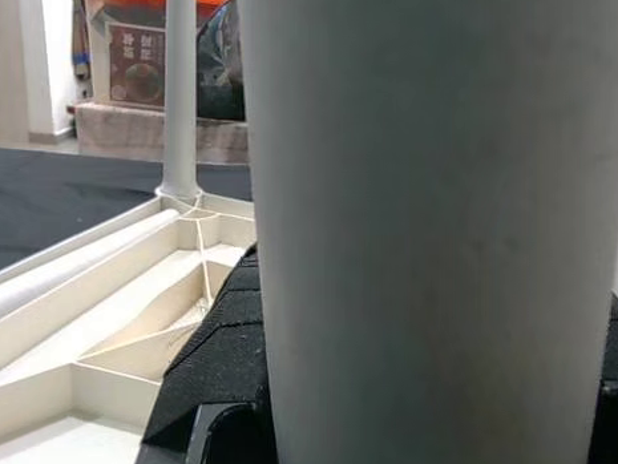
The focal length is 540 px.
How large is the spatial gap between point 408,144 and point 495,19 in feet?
0.041

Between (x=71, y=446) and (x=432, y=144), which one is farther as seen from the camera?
(x=71, y=446)

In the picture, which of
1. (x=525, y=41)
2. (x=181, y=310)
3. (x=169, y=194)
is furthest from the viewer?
(x=169, y=194)

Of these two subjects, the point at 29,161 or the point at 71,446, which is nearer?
the point at 71,446

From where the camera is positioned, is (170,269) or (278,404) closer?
(278,404)

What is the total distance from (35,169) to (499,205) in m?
0.867

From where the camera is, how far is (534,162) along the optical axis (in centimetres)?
4.8

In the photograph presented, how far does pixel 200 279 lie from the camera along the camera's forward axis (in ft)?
1.508

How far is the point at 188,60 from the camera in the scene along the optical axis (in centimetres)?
59.3

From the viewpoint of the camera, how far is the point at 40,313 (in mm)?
397

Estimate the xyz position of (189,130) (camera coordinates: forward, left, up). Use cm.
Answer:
(62.2, 13.6, 11.6)

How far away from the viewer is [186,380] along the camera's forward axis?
65 mm

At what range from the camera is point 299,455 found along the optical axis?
5.9 centimetres

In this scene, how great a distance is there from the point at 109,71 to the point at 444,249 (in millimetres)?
1395

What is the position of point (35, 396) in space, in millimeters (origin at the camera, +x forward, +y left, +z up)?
(316, 153, -92)

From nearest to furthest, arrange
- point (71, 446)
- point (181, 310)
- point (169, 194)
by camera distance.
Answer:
point (71, 446)
point (181, 310)
point (169, 194)

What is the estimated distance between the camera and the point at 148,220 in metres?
0.576

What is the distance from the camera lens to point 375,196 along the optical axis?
0.050 m

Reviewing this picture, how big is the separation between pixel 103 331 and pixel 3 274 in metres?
0.088

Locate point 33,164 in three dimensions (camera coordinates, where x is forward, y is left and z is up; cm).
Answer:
(83.0, 41.3, 10.3)

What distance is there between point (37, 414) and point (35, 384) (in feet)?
0.055

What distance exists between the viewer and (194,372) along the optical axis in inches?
2.57

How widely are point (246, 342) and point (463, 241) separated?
0.103 feet
